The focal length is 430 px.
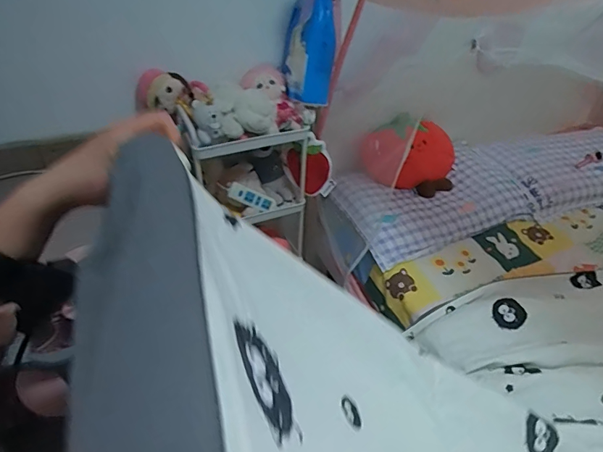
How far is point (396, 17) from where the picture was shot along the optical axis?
115.5 centimetres

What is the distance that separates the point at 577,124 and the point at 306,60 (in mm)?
1505

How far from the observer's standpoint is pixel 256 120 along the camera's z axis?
1.16 m

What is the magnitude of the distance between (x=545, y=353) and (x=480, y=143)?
100.9 cm

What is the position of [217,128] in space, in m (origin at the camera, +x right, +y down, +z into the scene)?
(-0.223, -0.260, 1.143)

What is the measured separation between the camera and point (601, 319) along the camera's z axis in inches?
44.76

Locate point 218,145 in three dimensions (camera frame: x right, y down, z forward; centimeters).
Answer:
(-22.2, -21.7, 114.9)

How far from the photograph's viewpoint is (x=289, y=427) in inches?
12.26

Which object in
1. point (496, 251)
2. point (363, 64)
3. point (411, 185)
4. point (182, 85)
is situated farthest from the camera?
point (411, 185)

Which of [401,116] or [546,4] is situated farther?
[401,116]

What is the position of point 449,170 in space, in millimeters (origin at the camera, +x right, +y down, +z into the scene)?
(562, -210, 1625)

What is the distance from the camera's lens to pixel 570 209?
158.9 centimetres

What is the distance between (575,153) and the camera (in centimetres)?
171.8

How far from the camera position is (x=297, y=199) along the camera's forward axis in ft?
4.84

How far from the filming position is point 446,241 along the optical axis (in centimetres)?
140.7

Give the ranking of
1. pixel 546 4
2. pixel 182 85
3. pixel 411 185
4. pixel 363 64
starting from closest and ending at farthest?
pixel 546 4
pixel 182 85
pixel 363 64
pixel 411 185

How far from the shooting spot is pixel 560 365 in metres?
1.04

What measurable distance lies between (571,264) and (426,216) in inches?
18.26

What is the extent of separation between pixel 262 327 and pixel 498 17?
2.552 ft

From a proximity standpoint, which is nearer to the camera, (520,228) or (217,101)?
(217,101)

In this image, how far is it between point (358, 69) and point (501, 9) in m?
0.50

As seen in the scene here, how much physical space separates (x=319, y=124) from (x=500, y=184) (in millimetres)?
734

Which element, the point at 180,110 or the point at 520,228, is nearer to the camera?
the point at 180,110
